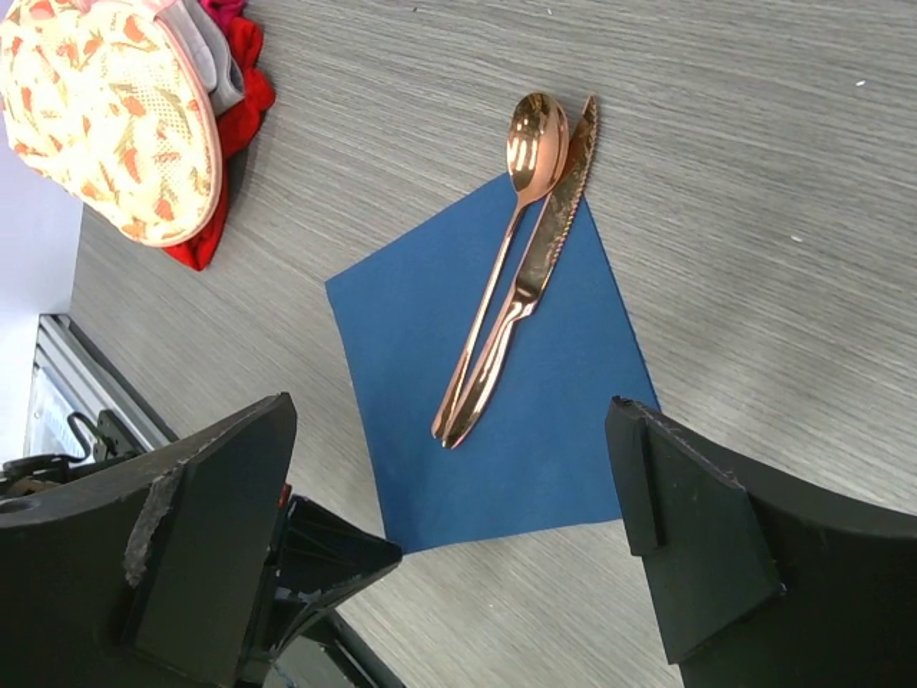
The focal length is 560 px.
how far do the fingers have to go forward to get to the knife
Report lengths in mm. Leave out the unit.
154
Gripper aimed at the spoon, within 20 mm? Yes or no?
no
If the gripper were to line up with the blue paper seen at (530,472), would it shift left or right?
right
